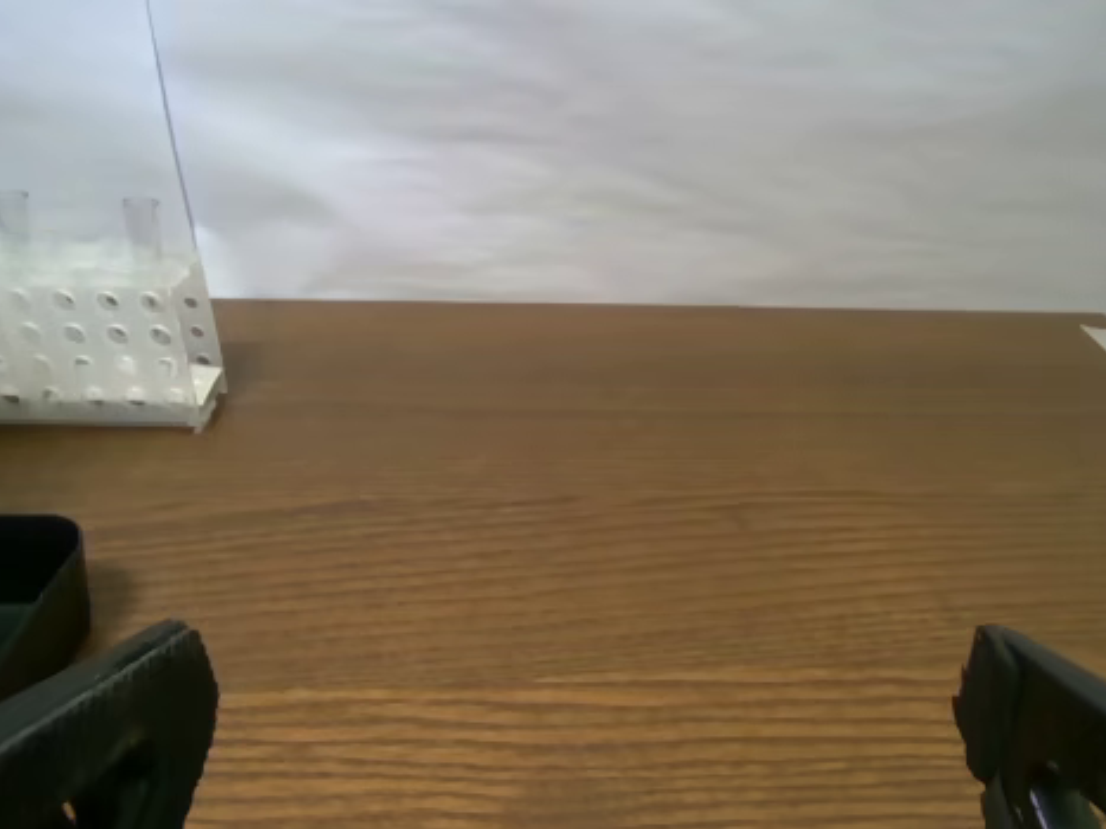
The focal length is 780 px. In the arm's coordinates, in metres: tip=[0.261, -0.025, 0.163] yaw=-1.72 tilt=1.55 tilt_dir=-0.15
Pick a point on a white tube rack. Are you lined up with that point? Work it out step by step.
White tube rack: pixel (31, 354)
Spot straight below the gripper: below the image
Error right in the image ≈ -0.301 m
Error up in the image ≈ 0.309 m
Image right, in the arm's axes = (cos(yaw), sin(yaw)) = (cos(-1.72), sin(-1.72)) = (-0.149, -0.989)
Image up, in the arm's axes = (-sin(yaw), cos(yaw)) = (0.989, -0.149)
Move = error right * image right + error up * image up = -0.301 * (-0.149, -0.989) + 0.309 * (0.989, -0.149) = (0.350, 0.252) m
Goal = tip + move = (0.261, -0.025) + (0.350, 0.252) = (0.611, 0.227) m
Length of the move = sqrt(0.350^2 + 0.252^2) = 0.431 m
Lined up (within 0.02 m)? 0.431 >= 0.02, so no
